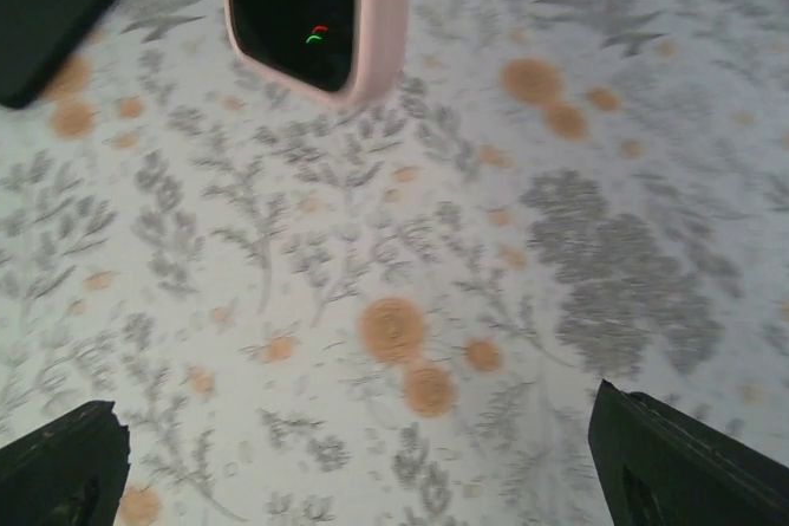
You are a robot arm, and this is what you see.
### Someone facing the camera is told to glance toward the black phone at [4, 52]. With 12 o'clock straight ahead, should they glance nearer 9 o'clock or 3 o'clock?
3 o'clock.

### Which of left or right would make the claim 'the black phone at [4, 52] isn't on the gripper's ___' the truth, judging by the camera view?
Right.

